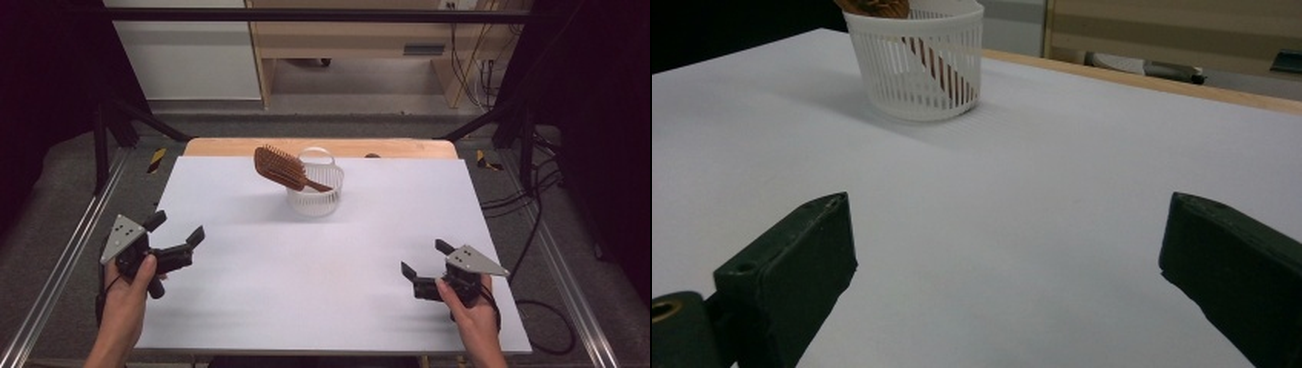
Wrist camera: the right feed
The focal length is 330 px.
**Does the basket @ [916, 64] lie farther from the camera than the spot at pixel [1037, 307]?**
Yes.

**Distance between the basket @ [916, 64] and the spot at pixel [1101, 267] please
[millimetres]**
221 mm.

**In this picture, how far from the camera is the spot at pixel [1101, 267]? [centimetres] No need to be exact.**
19 cm.

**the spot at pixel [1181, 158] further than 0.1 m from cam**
Yes.

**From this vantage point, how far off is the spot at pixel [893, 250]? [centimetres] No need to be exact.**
21 cm.

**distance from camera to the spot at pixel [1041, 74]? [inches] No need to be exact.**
17 in.

